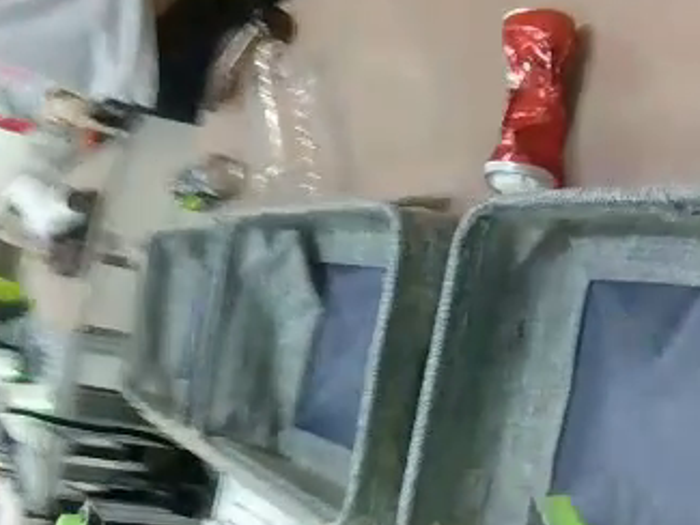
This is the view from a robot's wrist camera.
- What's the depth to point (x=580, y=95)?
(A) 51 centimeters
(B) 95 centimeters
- (A)
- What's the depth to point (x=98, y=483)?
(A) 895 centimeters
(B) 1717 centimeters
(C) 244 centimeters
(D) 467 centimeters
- (C)
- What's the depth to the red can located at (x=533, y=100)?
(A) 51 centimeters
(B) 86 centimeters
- (A)
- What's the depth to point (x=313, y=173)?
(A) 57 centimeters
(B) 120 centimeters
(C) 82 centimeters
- (C)
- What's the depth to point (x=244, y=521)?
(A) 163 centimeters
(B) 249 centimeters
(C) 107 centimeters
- (C)
